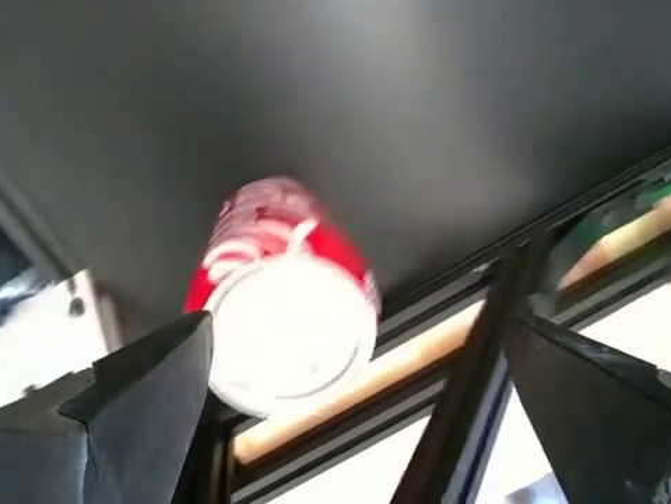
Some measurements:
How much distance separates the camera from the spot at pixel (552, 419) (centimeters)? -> 9.0
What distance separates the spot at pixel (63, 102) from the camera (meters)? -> 0.213
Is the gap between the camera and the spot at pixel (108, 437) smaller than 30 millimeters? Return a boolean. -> False
